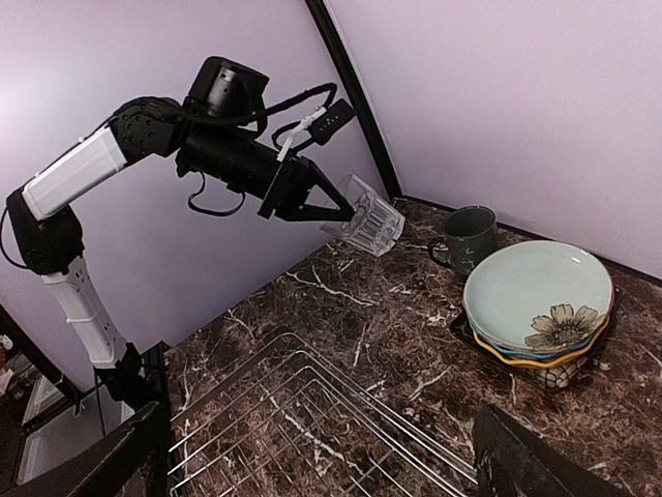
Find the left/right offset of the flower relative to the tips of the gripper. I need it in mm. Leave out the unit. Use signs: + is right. 275
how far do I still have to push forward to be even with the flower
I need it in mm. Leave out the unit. 201
